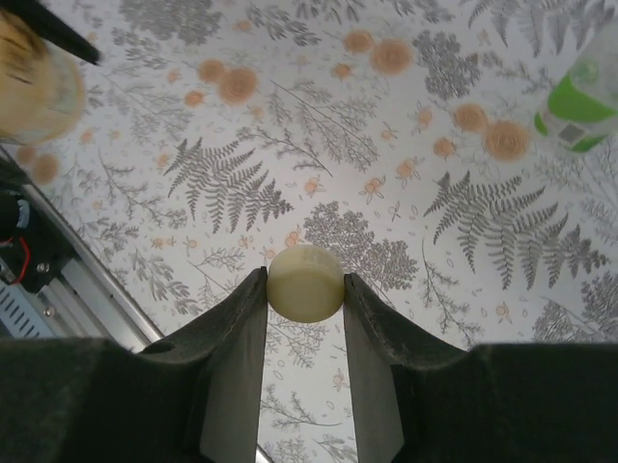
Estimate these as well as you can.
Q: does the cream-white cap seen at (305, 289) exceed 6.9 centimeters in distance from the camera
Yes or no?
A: yes
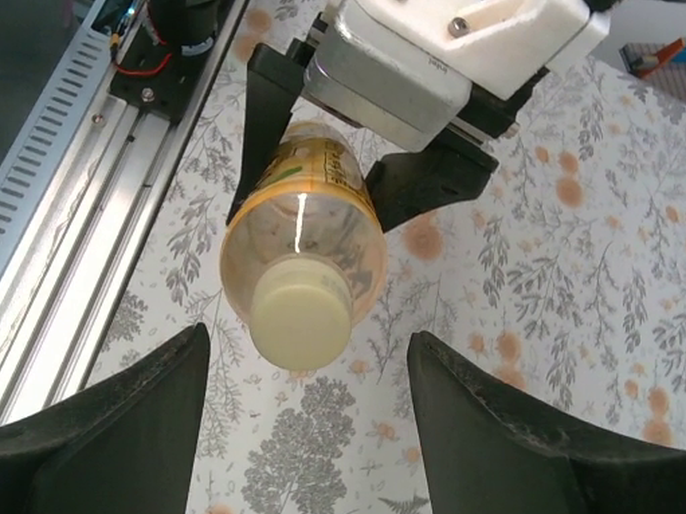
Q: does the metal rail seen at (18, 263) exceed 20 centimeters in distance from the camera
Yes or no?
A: yes
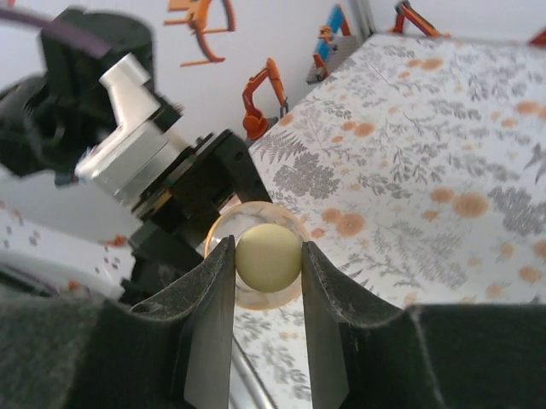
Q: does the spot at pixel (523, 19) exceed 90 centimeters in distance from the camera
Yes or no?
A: no
